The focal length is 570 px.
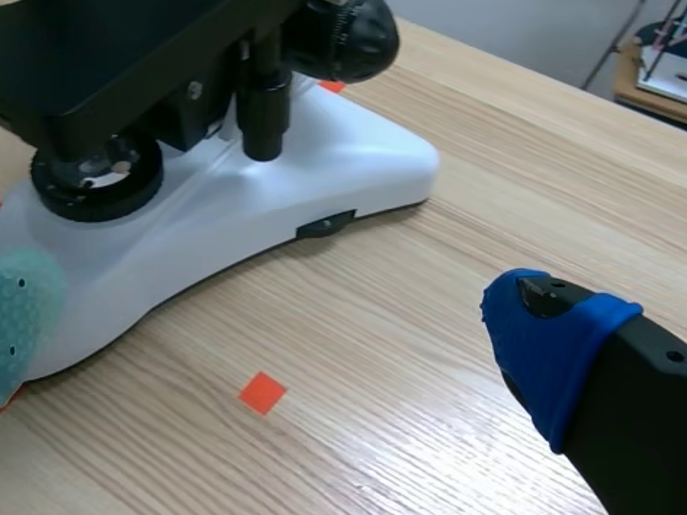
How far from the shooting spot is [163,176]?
11.65 inches

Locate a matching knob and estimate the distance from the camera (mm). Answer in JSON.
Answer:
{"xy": [353, 29], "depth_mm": 285}

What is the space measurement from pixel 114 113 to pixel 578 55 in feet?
4.584

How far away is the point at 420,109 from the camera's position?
1.561 feet

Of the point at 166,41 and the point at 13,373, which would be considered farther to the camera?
the point at 166,41

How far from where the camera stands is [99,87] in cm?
16.1

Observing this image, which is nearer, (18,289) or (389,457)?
(18,289)

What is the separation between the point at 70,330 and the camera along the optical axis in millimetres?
268

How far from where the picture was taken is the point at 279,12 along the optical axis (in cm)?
23.9

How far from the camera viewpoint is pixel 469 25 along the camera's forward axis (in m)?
1.310

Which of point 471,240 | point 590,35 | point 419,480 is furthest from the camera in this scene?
point 590,35

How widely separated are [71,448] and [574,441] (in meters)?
0.257

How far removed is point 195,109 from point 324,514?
0.205 m

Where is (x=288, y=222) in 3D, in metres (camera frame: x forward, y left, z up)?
(0.342, 0.033, 0.021)

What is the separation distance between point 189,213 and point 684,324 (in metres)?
0.314

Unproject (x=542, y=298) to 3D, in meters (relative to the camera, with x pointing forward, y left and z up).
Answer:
(0.101, -0.035, -0.007)

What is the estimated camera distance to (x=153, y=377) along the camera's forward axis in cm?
30.3

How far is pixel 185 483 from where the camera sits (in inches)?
10.66
